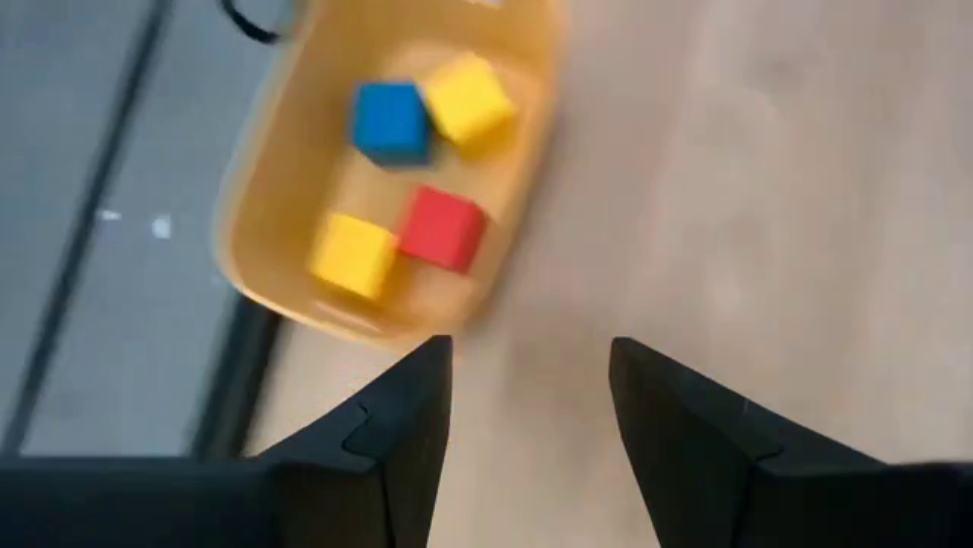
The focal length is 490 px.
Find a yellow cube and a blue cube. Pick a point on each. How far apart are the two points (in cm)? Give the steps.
Yellow cube: at (353, 259), depth ≈ 20.6 cm
Blue cube: at (393, 128), depth ≈ 21.0 cm
Difference across the image ≈ 5.8 cm
Depth difference = 21.0 − 20.6 = 0.4 cm
Distance = √(difference across the image² + depth difference²) = √(5.8² + 0.4²) = 5.8 cm
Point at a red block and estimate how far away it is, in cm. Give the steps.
Position in the image: (447, 219)
Edge pixels: (431, 263), (455, 197)
Size in pixels = √((455 − 431)² + (263 − 197)²) = 70 px
Real size ≈ 2.8 cm
Distance = focal length × real size / size in pixels = 490 × 2.8 / 70 = 19.6 cm
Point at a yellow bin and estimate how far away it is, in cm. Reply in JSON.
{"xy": [367, 40], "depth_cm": 22.4}
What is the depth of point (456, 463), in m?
0.22
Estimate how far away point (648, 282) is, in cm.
21.6
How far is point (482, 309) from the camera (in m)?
0.23
